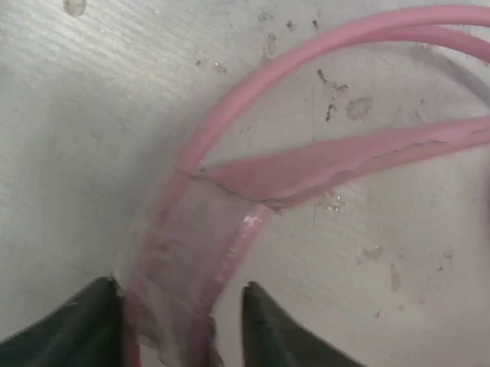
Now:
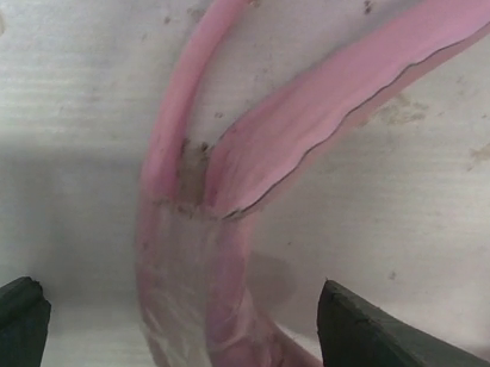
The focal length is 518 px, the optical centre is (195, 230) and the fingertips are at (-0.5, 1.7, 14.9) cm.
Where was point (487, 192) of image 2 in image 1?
[365, 286]
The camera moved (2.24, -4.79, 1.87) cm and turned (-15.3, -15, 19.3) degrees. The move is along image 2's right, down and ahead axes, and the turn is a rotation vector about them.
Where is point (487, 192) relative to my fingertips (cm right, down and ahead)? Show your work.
Same point in image 1: (365, 286)
Lens distortion: small
With the camera's turn undone = (365, 286) rotated by (15.3, 15, -19.3) degrees = (524, 52)
Parallax in y = 52 − 192 = -140 px
Pixels from centre = 52 − 230 = -178 px
Depth = (focal length × move down − pixels from centre × move ahead) / parallax = (518 × (-4.79) − (-178) × 1.87) / (-140) = (-2481.22 − (-332.86)) / (-140) = -2148.36 / (-140) = 15.3 cm
Right of the camera = (x − centre x) × depth / focal length = (487 − 195) × 15.3 / 518 = 8.6 cm
Down from the camera = (y − centre y) × depth / focal length = (192 − 230) × 15.3 / 518 = -1.1 cm
From the fingertips = (right, down, depth) − fingertips = (8.6, -1.1, 15.3) − (-0.5, 1.7, 14.9) = (9.1, -2.8, 0.4) cm
Between the fingers? no
